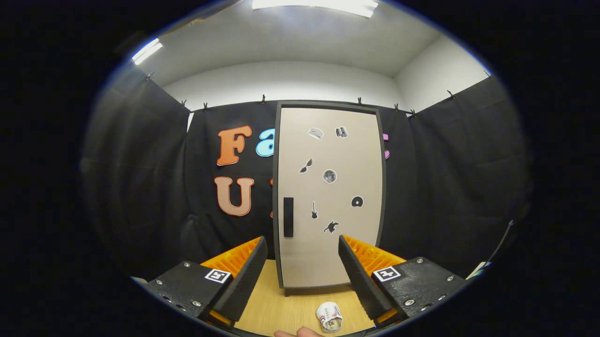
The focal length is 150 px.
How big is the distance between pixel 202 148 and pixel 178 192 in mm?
427

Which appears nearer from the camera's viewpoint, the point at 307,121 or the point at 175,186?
the point at 307,121

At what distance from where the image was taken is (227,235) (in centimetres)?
92.7

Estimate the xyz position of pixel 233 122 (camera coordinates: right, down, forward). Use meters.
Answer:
(-0.539, -0.452, 1.020)

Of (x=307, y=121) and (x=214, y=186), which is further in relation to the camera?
(x=214, y=186)

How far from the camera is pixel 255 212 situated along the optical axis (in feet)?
3.08

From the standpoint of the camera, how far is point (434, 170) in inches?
32.16

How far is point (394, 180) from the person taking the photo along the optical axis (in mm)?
1017

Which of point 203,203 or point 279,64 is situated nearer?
point 203,203

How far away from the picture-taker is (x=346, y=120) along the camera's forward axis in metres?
0.47

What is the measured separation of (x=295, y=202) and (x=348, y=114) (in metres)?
0.37

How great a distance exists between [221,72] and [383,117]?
203.6 centimetres

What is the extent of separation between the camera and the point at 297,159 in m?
0.45

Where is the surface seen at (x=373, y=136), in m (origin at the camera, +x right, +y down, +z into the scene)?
(0.236, -0.147, 0.468)

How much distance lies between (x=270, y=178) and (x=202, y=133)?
0.73 metres

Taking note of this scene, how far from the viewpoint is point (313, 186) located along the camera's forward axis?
1.465 feet

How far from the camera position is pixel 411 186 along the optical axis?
1.01 m

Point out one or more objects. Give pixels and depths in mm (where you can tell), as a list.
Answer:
- shoe (329,317)
- cabinet (330,197): 448 mm
- bench (276,309)
